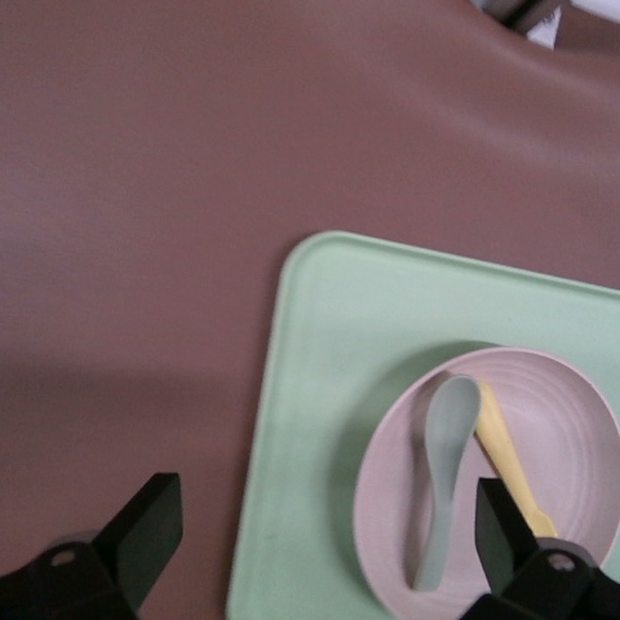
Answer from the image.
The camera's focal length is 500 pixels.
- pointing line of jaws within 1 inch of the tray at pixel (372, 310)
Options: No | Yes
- No
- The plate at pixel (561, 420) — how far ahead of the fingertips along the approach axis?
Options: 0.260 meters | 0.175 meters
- 0.175 meters
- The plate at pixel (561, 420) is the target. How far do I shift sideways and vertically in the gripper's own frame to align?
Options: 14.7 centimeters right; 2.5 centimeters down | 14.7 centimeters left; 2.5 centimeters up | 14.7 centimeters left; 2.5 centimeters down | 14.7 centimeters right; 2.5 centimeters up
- 14.7 centimeters right; 2.5 centimeters down
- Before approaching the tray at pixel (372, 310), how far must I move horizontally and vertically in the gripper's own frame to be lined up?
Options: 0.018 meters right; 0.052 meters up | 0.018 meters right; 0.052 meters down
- 0.018 meters right; 0.052 meters up
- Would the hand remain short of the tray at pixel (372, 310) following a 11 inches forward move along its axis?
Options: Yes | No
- No
